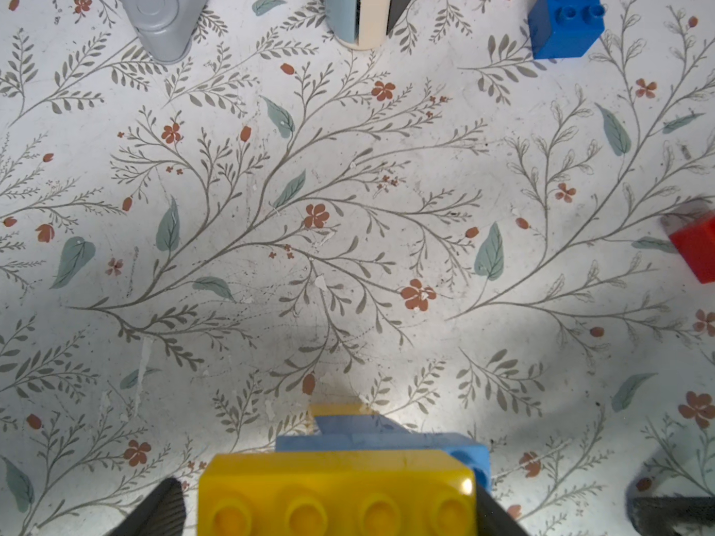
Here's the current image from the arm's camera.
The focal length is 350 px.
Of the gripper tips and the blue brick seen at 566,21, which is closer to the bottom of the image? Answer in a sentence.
The gripper tips are nearer the bottom of the image than the blue brick seen at 566,21.
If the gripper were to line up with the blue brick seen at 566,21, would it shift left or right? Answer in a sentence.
Relative to the end effector, the blue brick seen at 566,21 falls on the right.
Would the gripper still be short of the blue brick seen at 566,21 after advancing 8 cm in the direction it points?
yes
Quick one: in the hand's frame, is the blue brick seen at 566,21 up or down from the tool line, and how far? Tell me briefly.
Move the gripper 13.3 cm up.
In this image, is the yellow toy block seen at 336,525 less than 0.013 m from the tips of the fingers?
no
